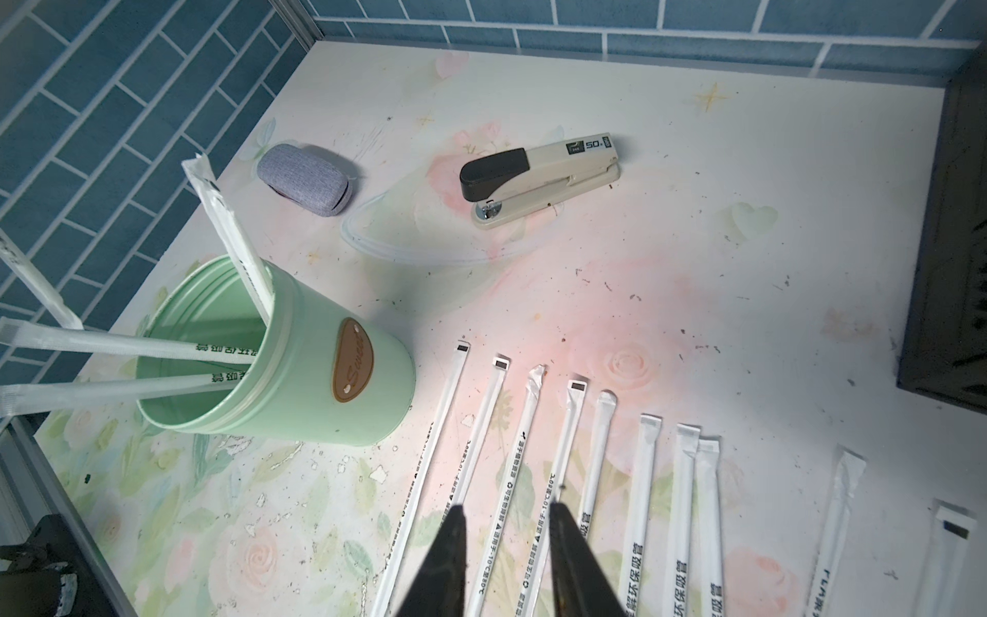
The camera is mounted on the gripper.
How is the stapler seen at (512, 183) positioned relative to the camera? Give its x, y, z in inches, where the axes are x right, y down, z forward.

(0.5, -4.7, 12.9)

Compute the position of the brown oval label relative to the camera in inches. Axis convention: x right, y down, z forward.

(-4.1, 0.9, 10.0)

